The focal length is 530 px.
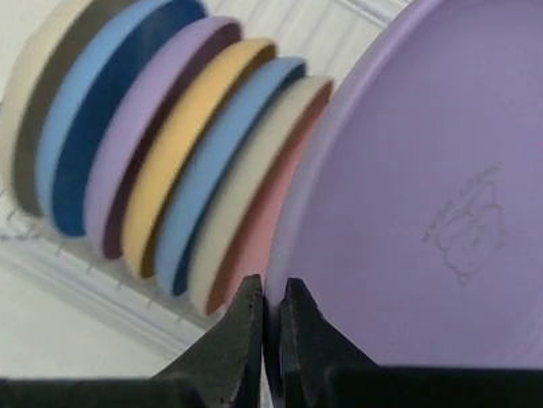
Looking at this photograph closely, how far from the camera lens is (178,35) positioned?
316mm

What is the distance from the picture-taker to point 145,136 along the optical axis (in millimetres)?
295

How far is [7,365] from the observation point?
1.443 ft

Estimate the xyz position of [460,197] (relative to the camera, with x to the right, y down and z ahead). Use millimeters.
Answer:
(65, -2, 179)

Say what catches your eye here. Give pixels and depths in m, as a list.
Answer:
- lavender plate [498, 191]: 0.188 m

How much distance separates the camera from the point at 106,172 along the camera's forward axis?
298 millimetres

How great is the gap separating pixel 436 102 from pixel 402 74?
0.059 feet

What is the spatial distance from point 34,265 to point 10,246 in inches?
1.05

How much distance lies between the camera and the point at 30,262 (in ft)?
1.502

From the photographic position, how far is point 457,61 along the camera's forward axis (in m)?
0.154

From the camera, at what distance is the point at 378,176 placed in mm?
156

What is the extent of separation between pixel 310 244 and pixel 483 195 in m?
0.075

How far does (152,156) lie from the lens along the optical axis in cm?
29.7

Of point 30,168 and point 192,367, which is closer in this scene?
point 192,367

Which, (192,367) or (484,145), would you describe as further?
(484,145)

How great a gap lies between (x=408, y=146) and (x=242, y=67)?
175mm

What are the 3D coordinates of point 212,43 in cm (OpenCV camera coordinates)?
(-3.6, -9.7, 31.9)

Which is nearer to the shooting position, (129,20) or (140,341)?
(129,20)
